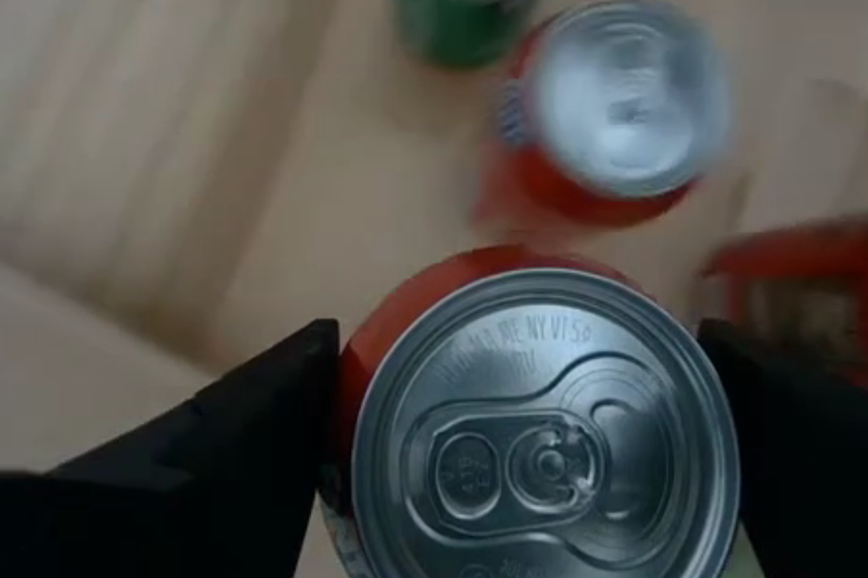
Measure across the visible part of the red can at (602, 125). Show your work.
Physical span ~ 6.0 cm
Endpoints: (602, 2), (602, 225)
Span in the image = 225 - 2 = 223 px
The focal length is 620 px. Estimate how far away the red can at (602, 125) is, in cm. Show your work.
Distance from the camera = focal length * physical span / span in the image = 620 * 6.0 / 223 = 16.7 cm
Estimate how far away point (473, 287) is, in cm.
8.8
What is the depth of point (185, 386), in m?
0.219
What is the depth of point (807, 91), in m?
0.302
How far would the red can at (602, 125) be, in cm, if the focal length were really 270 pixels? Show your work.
Distance from the camera = focal length * physical span / span in the image = 270 * 6.0 / 223 = 7.3 cm
